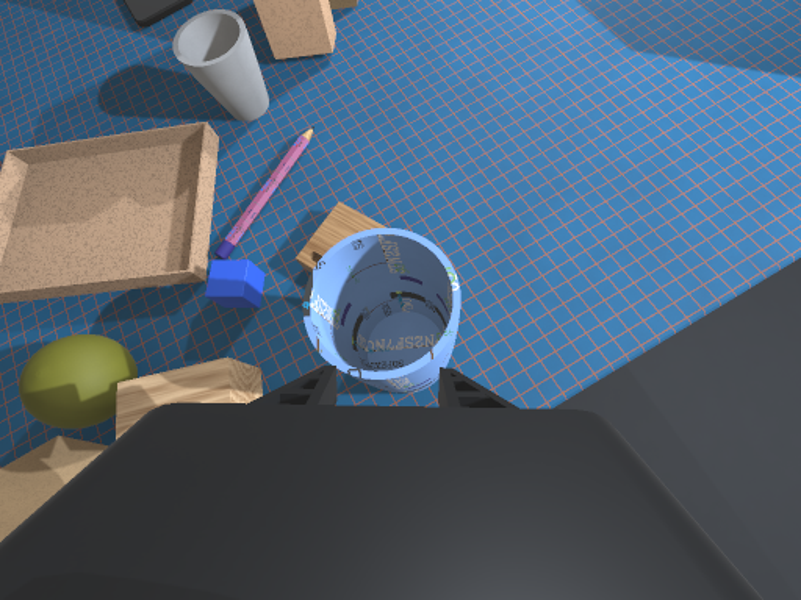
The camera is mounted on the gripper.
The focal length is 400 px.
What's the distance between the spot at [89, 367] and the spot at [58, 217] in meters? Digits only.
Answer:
0.202
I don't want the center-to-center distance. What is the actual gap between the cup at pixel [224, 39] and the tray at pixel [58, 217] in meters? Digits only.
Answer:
0.022
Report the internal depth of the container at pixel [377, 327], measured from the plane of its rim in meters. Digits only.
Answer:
0.118
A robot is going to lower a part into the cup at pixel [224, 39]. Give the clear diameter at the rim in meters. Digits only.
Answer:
0.054
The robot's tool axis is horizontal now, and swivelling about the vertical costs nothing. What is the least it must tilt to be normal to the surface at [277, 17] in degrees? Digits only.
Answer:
12
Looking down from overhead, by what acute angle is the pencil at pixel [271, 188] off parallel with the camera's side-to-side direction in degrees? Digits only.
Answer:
60
